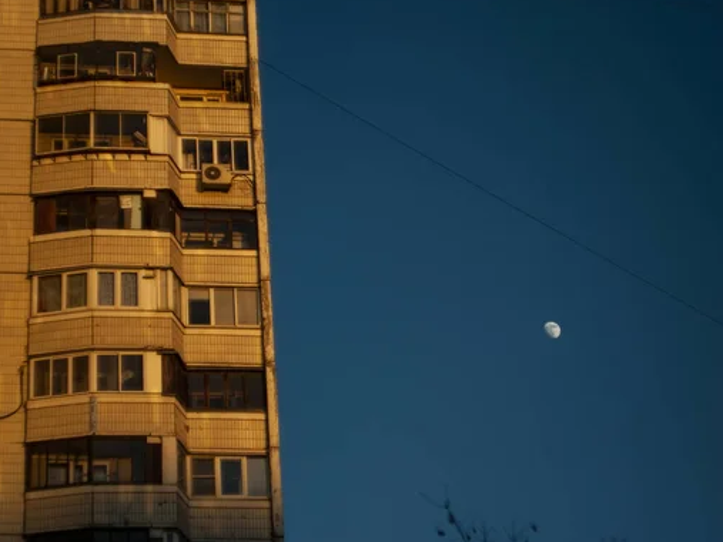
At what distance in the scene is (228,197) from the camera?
182 ft

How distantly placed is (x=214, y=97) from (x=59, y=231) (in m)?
7.92

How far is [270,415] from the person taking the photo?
52.8 meters

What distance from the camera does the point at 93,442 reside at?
50.3m

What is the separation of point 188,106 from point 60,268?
7.54m

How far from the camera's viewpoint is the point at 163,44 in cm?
5573

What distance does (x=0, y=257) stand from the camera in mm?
53038

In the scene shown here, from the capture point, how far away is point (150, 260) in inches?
2081

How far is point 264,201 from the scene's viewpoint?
55.7 metres

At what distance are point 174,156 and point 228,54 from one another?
14.5ft

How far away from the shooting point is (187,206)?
55.1 metres

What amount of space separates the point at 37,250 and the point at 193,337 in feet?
17.7

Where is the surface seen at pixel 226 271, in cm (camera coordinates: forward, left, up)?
(5450, 424, -2)

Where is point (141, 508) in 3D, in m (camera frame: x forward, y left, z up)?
(49.58, 6.25, -6.76)

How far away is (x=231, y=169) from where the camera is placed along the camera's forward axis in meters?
56.0

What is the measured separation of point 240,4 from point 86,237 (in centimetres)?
1074

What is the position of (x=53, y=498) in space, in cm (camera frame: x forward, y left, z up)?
(4987, 881, -650)

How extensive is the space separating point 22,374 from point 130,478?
4738 millimetres
